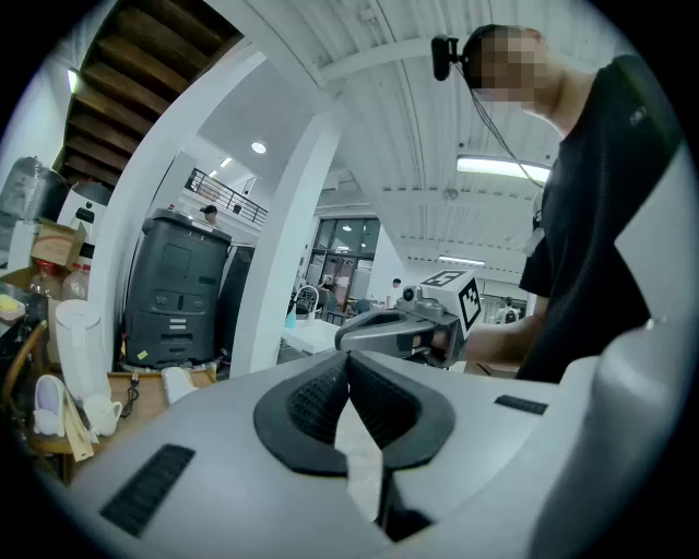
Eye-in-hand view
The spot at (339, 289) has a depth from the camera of 6.46 metres.
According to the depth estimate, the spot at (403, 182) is 2.32 metres from the camera.
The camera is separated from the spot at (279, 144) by 3.18 metres.
